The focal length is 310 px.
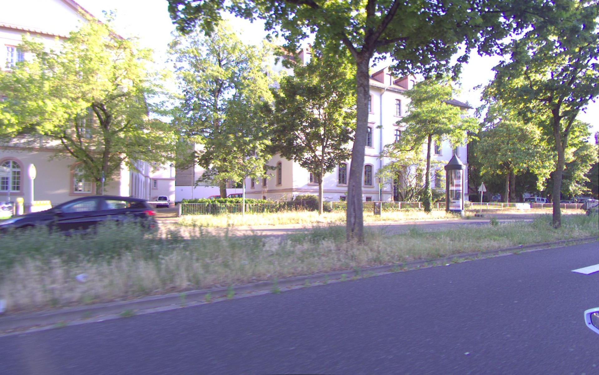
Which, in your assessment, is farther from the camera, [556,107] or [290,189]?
[290,189]

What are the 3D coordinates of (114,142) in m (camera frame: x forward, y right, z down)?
(18.35, -11.19, -2.70)

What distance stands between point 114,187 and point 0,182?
6.79 m

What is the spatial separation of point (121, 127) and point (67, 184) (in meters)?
6.38

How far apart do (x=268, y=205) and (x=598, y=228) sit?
19.9m

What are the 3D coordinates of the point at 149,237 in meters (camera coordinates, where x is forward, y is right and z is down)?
(6.23, -3.09, 0.94)

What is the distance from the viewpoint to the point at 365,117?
704 cm

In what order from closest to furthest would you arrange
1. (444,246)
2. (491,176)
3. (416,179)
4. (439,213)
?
(444,246), (439,213), (416,179), (491,176)

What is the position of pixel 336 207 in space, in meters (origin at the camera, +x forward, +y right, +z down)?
(27.22, 3.06, 1.48)

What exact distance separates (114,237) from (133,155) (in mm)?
18922

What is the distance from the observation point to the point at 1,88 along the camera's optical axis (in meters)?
16.9

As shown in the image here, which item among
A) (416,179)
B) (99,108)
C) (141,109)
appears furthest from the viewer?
(416,179)

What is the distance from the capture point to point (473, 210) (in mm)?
28840

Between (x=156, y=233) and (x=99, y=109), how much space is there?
17.1 m

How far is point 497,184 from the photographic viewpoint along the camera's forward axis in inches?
1866

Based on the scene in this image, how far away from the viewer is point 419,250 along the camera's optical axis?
22.4 ft

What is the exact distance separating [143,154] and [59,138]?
5.59m

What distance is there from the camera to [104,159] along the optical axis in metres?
20.5

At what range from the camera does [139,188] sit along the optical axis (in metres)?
40.5

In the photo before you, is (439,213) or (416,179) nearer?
(439,213)

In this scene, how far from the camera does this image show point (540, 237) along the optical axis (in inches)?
375

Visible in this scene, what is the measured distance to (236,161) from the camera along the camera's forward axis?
19.9 m
